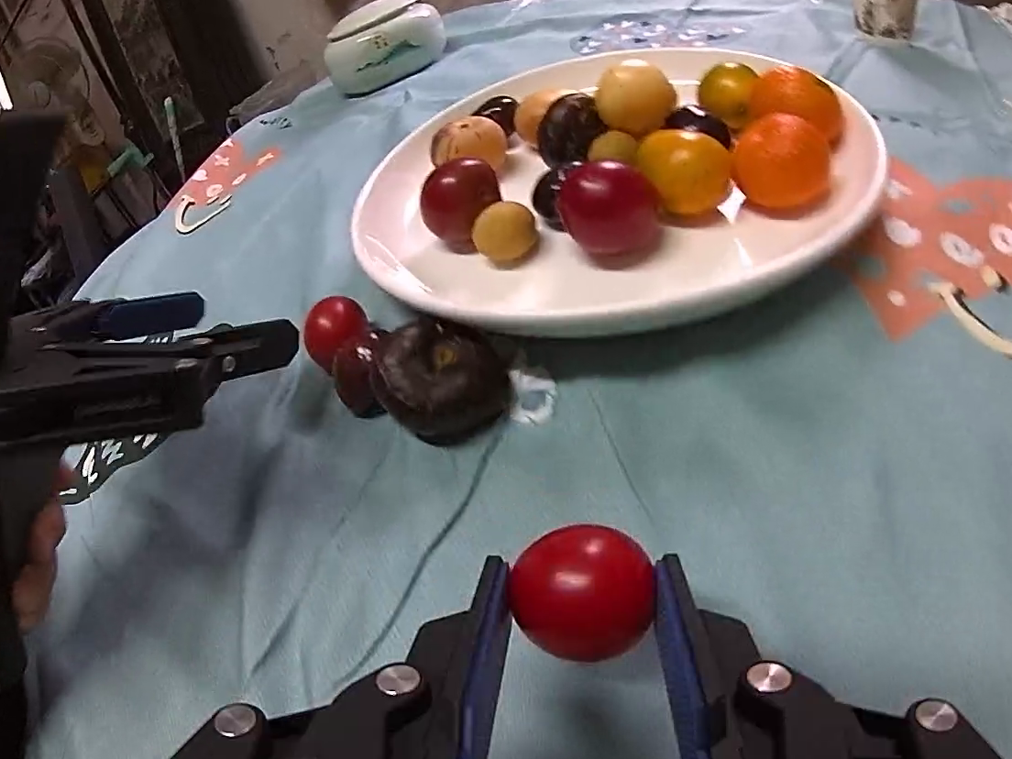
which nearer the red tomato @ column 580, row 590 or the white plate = the red tomato
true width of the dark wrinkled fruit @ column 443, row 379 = 1.7 inches
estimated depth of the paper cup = 12.9 inches
